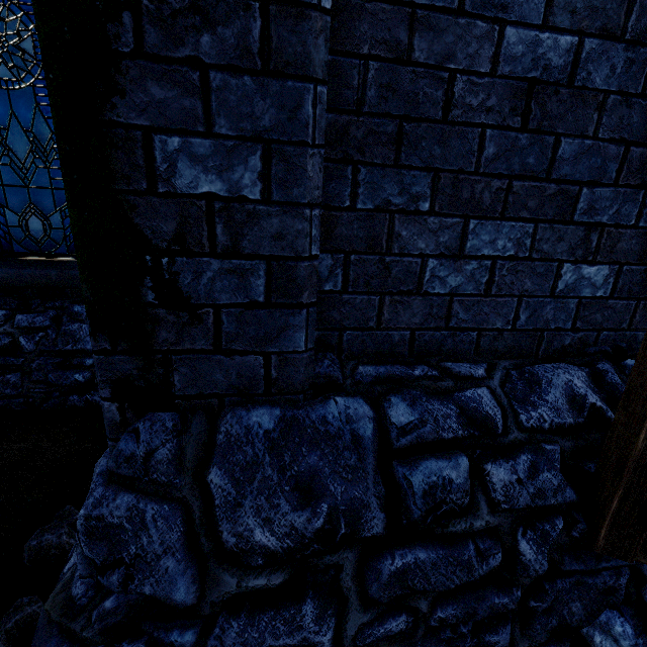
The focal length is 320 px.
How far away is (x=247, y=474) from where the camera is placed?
1.16m

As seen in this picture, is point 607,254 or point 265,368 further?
point 607,254

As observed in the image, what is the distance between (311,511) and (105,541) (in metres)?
0.70

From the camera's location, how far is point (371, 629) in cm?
124

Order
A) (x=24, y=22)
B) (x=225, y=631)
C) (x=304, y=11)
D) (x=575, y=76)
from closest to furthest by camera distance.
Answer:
1. (x=304, y=11)
2. (x=225, y=631)
3. (x=575, y=76)
4. (x=24, y=22)

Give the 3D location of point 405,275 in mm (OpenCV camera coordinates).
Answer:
(400, -233, 1569)

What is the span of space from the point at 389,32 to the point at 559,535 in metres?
2.23

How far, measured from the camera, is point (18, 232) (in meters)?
4.10

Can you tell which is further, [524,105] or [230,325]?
[524,105]

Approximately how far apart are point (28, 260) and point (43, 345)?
118cm

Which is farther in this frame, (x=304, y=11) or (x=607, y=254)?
(x=607, y=254)

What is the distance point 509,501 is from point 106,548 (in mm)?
1541

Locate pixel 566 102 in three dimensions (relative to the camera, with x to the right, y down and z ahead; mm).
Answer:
(1079, -980, 1436)

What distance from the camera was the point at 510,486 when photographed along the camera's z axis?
4.51 feet

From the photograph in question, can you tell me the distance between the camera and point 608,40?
1383 millimetres

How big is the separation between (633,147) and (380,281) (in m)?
1.36

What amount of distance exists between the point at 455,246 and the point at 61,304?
4.69 m

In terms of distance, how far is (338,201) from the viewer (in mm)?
1420

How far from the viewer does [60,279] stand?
154 inches

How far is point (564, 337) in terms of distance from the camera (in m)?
1.82

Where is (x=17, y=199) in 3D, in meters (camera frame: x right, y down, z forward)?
(-3.77, -1.53, 3.99)

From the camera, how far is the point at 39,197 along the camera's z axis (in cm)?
402

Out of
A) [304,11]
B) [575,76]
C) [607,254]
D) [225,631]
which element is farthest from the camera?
[607,254]
